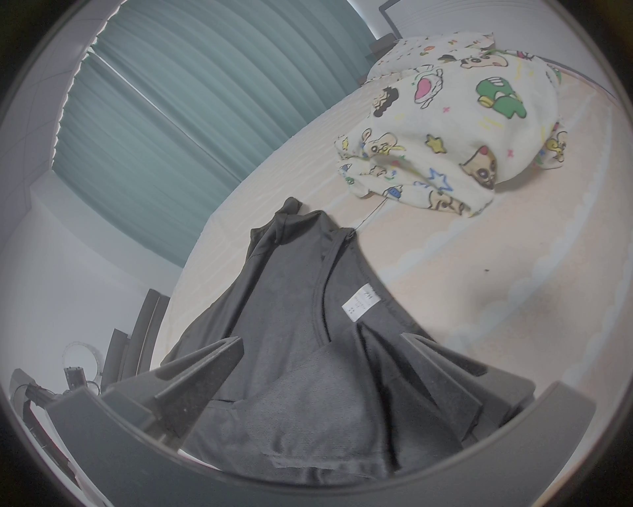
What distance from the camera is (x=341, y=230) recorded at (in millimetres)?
196

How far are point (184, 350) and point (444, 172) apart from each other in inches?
22.48

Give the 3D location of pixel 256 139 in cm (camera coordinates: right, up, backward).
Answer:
(-49.7, 95.0, -122.3)

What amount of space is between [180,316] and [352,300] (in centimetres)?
61.8

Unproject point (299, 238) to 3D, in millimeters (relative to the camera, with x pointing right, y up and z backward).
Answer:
(-24, 23, -249)

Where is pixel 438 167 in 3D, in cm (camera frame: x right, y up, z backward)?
(11.4, 8.0, -12.8)

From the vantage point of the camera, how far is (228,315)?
25.4cm

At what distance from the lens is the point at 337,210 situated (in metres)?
0.245

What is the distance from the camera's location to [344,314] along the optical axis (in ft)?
0.500

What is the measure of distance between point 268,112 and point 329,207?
1387 mm

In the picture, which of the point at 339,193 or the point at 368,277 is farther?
the point at 339,193

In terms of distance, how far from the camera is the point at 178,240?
1.826 metres

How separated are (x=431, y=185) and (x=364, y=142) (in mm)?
102

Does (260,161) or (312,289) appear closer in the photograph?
(312,289)

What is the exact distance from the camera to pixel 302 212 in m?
0.304

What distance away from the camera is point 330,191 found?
0.939ft

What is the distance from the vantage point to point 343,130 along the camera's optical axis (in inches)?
17.38

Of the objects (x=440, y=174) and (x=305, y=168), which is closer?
(x=440, y=174)

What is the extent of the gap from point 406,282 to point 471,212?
0.288 ft

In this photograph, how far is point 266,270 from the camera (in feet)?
0.859

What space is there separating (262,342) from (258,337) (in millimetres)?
12

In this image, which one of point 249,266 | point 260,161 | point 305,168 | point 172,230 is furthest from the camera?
point 172,230

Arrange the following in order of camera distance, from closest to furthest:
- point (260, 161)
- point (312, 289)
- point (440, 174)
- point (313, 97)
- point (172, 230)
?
point (440, 174)
point (312, 289)
point (313, 97)
point (260, 161)
point (172, 230)
